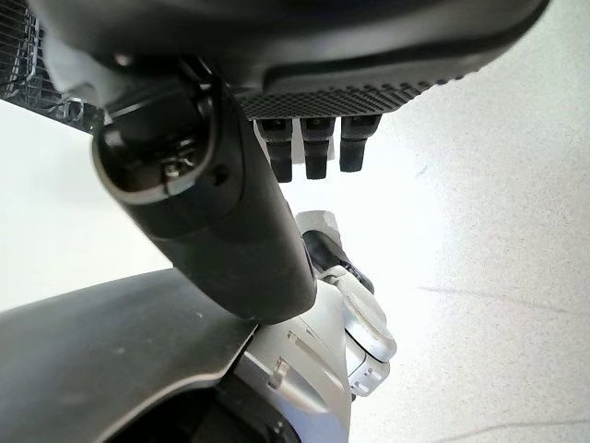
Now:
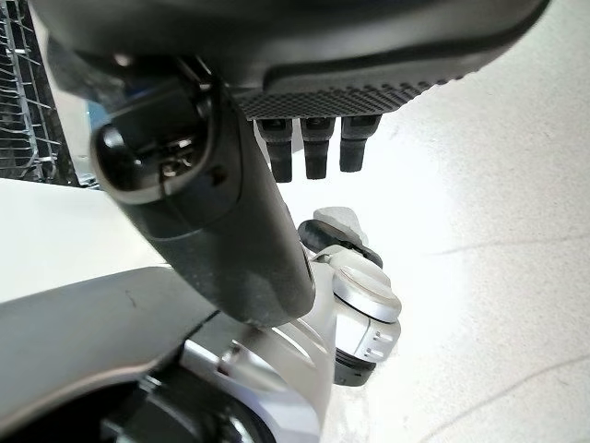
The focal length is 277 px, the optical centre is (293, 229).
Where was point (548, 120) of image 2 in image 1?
[568, 205]
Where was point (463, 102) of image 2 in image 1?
[494, 164]
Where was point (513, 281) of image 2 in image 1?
[492, 345]
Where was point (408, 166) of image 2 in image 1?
[426, 209]
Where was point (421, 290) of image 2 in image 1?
[405, 329]
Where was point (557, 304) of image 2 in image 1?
[526, 377]
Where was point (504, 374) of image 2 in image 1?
[459, 428]
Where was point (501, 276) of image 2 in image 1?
[482, 337]
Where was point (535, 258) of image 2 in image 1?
[518, 330]
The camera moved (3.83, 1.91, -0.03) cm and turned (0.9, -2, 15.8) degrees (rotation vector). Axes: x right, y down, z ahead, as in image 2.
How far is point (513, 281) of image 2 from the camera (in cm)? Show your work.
In image 1: (492, 345)
Lens distortion: small
Corrected for the turn = (492, 345) rotated by (-0.9, 2, -15.8) degrees = (534, 291)
Disparity in x = 534 − 513 = 21 px
Pixels from centre = 534 − 293 = 241 px
Depth = (focal length × move right − pixels from centre × move ahead) / disparity = (277 × 3.83 − 241 × (-0.03)) / 21 = (1060.91 − (-7.23)) / 21 = 1068.14 / 21 = 50.9 cm
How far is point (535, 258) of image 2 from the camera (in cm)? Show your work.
In image 1: (518, 330)
Lens distortion: small
Corrected for the turn = (518, 330) rotated by (-0.9, 2, -15.8) degrees = (556, 269)
Disparity in x = 556 − 535 = 21 px
Pixels from centre = 556 − 293 = 263 px
Depth = (focal length × move right − pixels from centre × move ahead) / disparity = (277 × 3.83 − 263 × (-0.03)) / 21 = (1060.91 − (-7.89)) / 21 = 1068.8 / 21 = 50.9 cm
